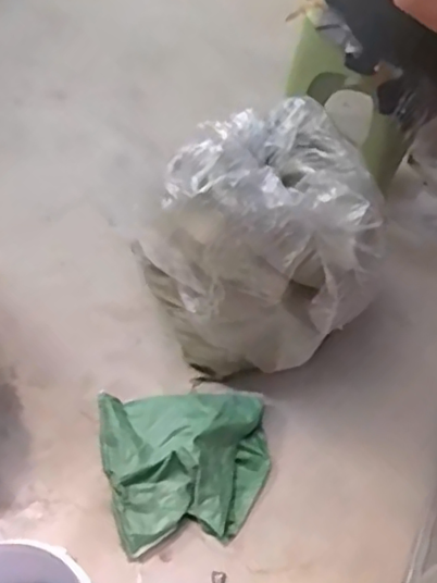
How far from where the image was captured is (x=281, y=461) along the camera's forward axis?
1.355 m

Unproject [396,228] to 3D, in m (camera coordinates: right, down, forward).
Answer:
(0.467, -0.165, 1.744)

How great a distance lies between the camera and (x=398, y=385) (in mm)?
1567

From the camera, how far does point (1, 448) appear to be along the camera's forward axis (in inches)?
51.84

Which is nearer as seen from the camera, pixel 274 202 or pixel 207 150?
pixel 274 202

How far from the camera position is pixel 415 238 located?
174.1 centimetres

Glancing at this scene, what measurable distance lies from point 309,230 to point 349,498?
58.1 cm

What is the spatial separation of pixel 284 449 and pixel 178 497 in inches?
10.24

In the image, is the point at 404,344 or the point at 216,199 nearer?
the point at 216,199

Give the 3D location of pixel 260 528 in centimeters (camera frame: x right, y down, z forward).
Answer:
(7.9, 44.5, 125.3)

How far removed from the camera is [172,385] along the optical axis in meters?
1.511

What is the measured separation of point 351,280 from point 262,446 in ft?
1.303

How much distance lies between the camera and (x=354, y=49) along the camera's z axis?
148.1cm

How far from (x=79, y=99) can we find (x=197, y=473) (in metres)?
1.094

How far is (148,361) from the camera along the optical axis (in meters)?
1.482

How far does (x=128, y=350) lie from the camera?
1454 millimetres

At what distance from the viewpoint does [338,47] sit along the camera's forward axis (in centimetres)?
148.5

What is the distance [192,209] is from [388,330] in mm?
695

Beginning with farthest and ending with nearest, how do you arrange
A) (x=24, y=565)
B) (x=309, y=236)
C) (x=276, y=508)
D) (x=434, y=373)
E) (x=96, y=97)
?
(x=96, y=97) → (x=434, y=373) → (x=276, y=508) → (x=309, y=236) → (x=24, y=565)

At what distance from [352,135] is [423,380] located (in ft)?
2.804

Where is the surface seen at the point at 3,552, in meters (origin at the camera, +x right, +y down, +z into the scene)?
(-0.318, 0.385, 0.970)

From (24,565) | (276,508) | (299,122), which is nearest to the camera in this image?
(24,565)

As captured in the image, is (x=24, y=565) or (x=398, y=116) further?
(x=398, y=116)
